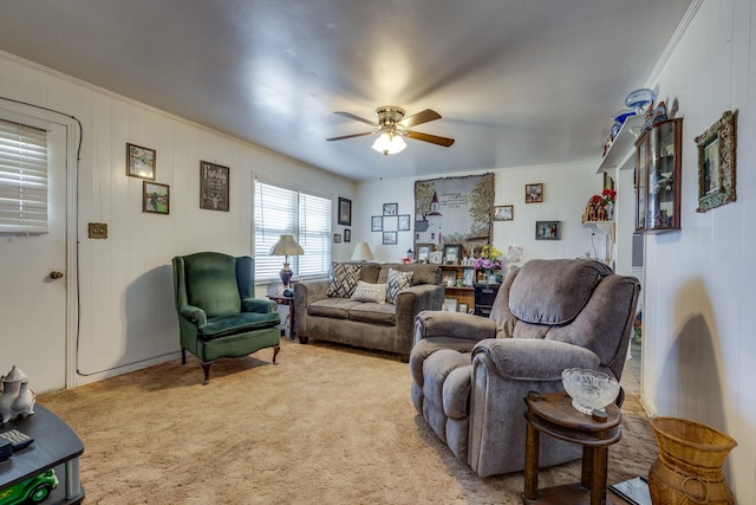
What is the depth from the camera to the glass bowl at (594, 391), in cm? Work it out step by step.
Opposite edges: (562, 384), (620, 385)
Actual size across the view ≈ 22.3 cm
Apparent size = √((620 - 562)² + (385 - 384)²) = 58 px
Focal length ≈ 350 px
Distance from the camera = focal length × actual size / apparent size = 350 × 22.3 / 58 = 134.6 cm
